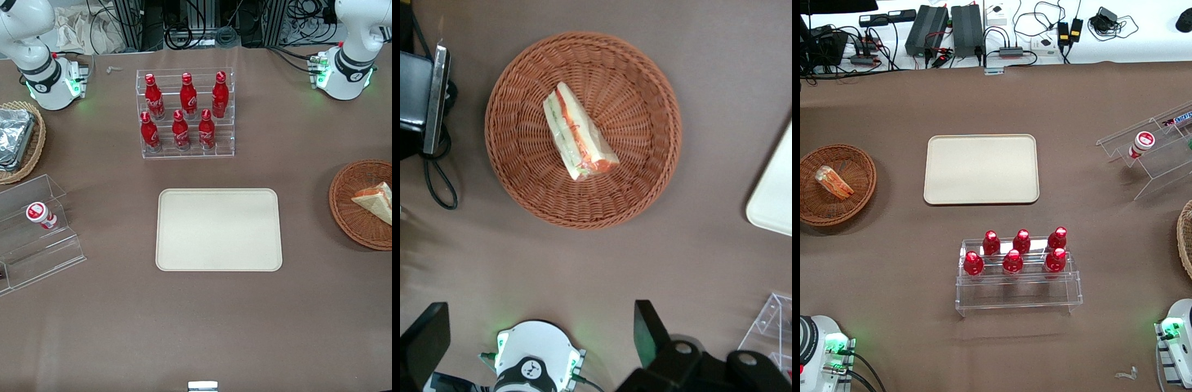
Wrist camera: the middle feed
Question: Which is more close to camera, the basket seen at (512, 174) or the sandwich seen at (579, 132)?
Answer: the sandwich

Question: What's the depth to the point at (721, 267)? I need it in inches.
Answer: 23.6 in

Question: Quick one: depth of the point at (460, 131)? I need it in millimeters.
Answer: 537 mm

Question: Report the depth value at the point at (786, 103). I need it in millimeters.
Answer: 483 mm

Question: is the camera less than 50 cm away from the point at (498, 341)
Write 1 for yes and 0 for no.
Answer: 0

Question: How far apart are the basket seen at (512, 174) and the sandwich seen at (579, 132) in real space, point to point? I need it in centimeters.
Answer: 15.6 cm

